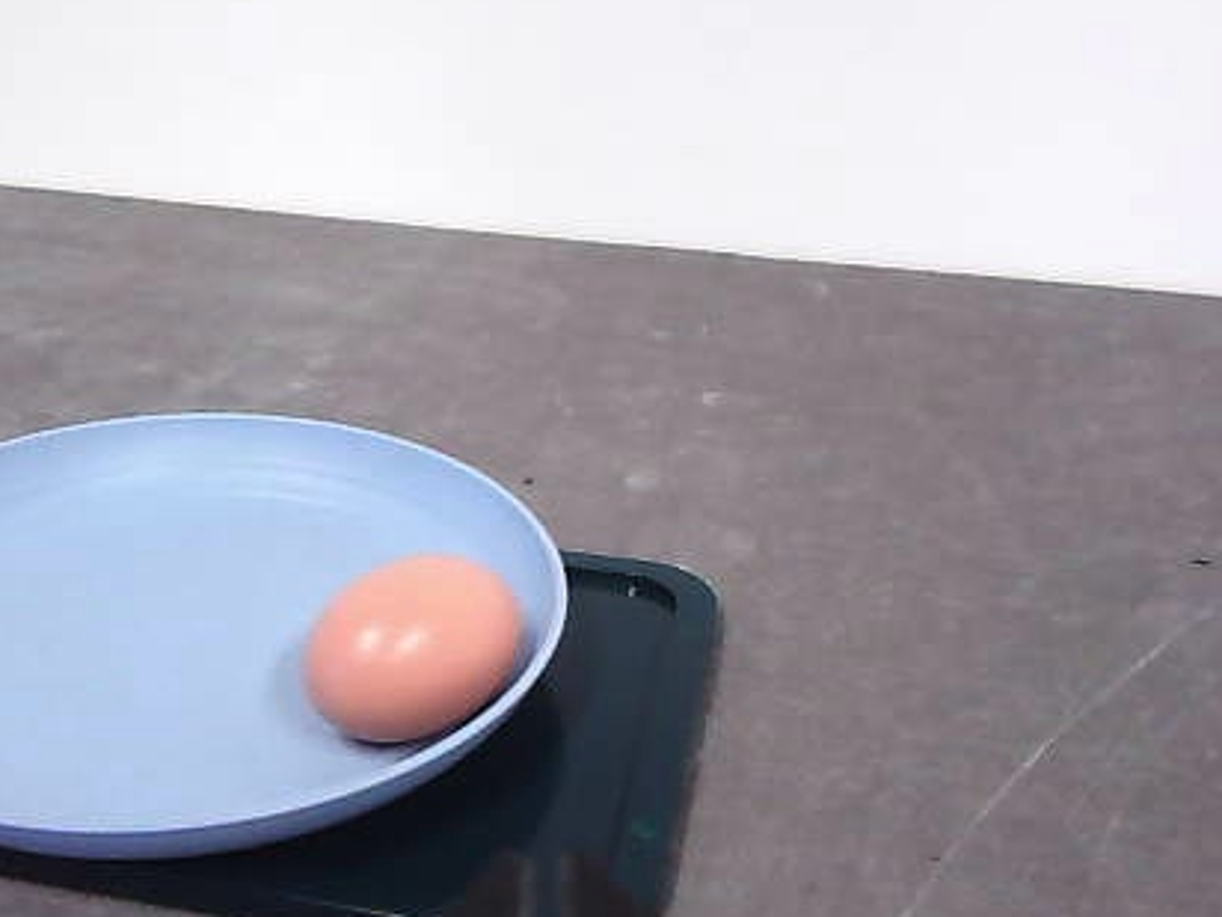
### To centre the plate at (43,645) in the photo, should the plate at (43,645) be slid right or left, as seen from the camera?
right

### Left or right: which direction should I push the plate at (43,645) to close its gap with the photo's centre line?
right

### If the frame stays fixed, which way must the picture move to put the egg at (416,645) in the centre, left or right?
right

